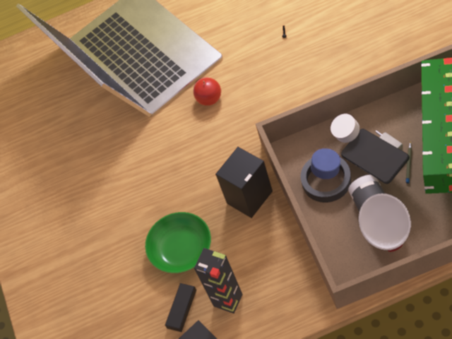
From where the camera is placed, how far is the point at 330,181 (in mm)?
1853

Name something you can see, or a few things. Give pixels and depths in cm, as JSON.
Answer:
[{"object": "pen", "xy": [409, 164], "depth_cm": 183.1}, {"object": "block", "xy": [181, 307], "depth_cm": 175.5}]

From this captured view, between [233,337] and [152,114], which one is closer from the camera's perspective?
[233,337]

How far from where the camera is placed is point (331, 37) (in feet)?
6.69

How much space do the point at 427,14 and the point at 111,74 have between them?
0.70 meters

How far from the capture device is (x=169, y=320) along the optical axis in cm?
174.6

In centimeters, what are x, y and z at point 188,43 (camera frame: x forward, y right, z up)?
(208.9, -8.3, 28.2)

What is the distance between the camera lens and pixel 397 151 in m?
1.77

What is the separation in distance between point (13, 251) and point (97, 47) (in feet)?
1.70

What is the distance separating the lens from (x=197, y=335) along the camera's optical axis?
1739mm

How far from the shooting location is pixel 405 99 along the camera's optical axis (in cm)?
191.8

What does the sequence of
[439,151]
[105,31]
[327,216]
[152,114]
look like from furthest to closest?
[105,31] → [152,114] → [327,216] → [439,151]

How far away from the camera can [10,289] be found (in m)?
1.87

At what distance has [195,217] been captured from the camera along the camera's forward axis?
1.84m

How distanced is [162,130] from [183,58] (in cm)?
18.2

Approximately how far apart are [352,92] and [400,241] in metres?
0.35

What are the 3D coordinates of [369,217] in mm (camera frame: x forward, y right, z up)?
(1725, 264, -88)

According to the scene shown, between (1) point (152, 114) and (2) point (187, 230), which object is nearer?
(2) point (187, 230)
